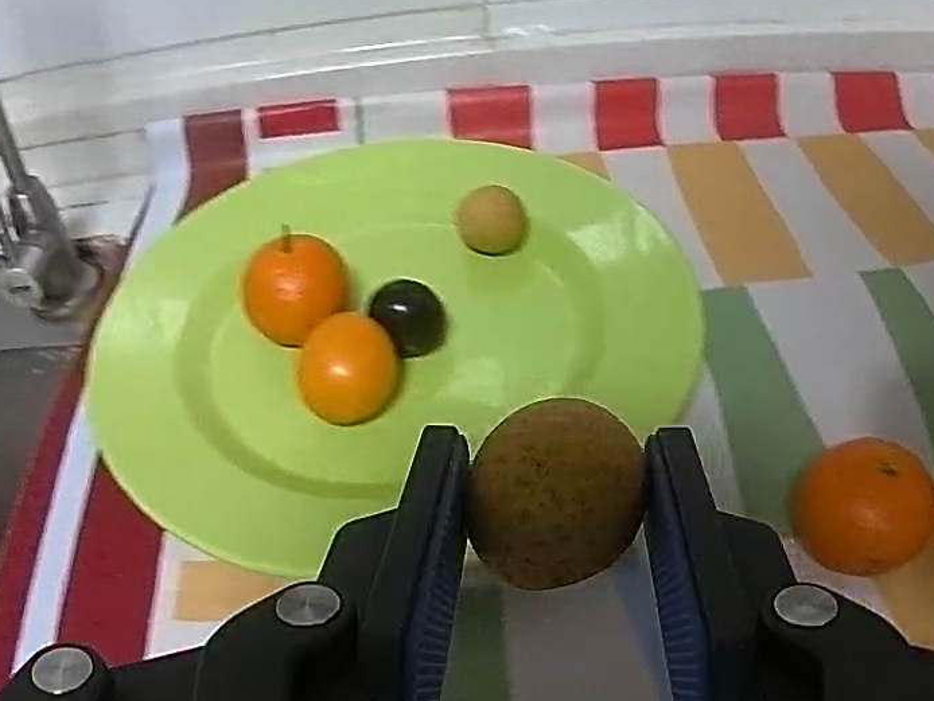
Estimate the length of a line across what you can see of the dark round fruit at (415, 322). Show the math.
Physical size ≈ 2.9 cm
Endpoints: (386, 283), (436, 350)
Size in the image = √((436 - 386)² + (350 - 283)²) = 84 px
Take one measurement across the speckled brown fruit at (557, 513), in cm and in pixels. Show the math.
Physical size ≈ 2.7 cm
Endpoints: (557, 398), (557, 588)
Size in the image = 588 - 398 = 190 px
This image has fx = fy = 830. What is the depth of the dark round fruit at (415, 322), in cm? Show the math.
Distance from the camera = focal length · physical size / size in the image = 830 · 2.9 / 84 = 28.7 cm
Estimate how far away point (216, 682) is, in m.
0.064
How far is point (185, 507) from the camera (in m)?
0.216
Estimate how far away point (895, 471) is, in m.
0.207
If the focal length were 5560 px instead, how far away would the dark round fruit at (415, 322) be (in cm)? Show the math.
Distance from the camera = focal length · physical size / size in the image = 5560 · 2.9 / 84 = 192.0 cm
